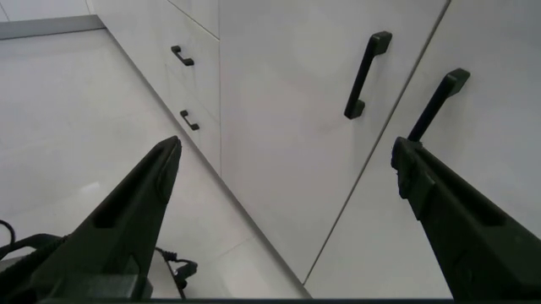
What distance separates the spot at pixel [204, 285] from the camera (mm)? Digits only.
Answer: 729
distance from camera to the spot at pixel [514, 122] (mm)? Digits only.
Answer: 203
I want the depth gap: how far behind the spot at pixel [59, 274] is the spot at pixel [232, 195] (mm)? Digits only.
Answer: 859
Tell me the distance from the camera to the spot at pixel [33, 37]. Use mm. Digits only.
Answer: 1589
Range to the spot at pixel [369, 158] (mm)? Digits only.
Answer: 342
